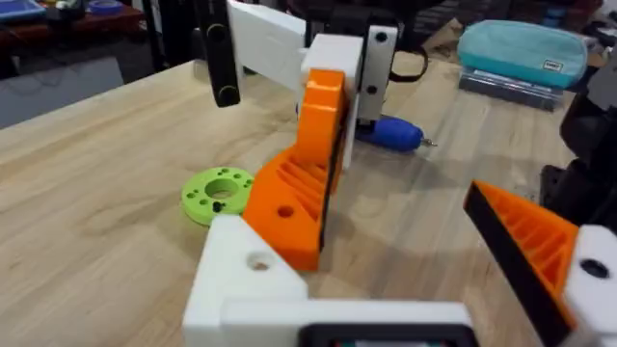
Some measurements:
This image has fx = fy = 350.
Input: Is the camera more than 70 in away from pixel (x=140, y=66)?
1: No 2: Yes
Output: 2
Input: Has pixel (x=170, y=260) got more than 22 in of space between it and the camera?
1: No 2: Yes
Output: 1
Input: Tell me which of pixel (x=268, y=70) and pixel (x=487, y=79) sits nearer to the lens.
1: pixel (x=268, y=70) 2: pixel (x=487, y=79)
Output: 1
Input: What distance separates pixel (x=582, y=239) from pixel (x=513, y=106)?
1: 54.1 in 2: 27.0 in
Output: 2
Input: What's the camera's distance to pixel (x=582, y=239)?
1: 6.8 in 2: 4.7 in 3: 10.0 in 4: 3.2 in
Output: 2
Input: Tell me which of pixel (x=22, y=97) and pixel (x=513, y=106) is more distant from the lens.
1: pixel (x=22, y=97) 2: pixel (x=513, y=106)
Output: 1
